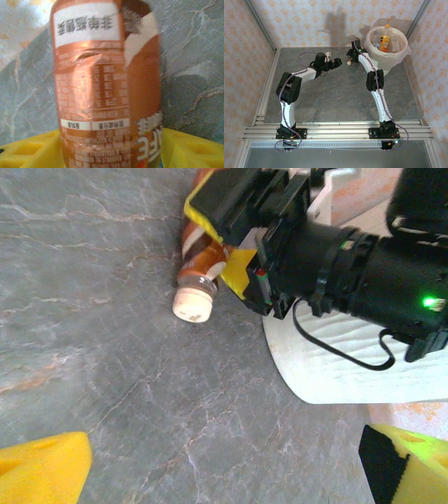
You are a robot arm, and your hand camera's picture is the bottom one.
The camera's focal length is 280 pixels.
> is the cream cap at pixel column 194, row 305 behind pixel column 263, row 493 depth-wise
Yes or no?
No
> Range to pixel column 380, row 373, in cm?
Close to 24.2 centimetres.
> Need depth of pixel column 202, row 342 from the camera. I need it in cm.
25.8 centimetres, roughly.
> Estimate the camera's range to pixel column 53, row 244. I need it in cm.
Looks like 17.7 centimetres.
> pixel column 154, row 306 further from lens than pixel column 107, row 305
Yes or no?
Yes
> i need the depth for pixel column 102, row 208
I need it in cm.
Roughly 21.1 centimetres.
